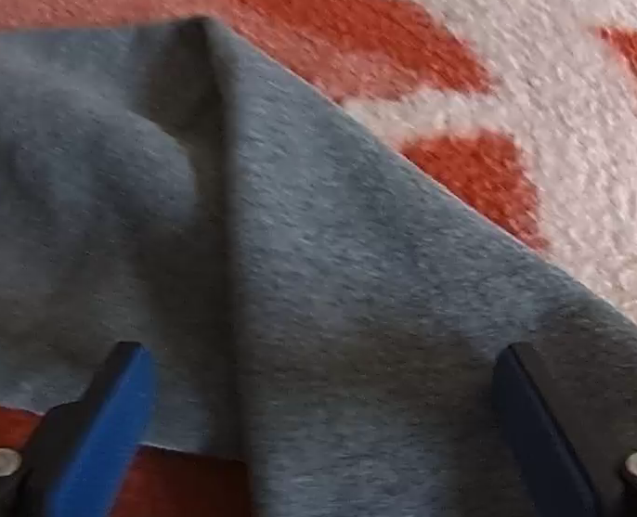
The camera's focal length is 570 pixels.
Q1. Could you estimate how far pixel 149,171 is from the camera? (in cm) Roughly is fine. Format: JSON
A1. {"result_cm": 15}

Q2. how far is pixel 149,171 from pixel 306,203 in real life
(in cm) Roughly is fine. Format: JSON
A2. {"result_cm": 5}

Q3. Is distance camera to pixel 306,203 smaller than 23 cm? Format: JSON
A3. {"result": true}

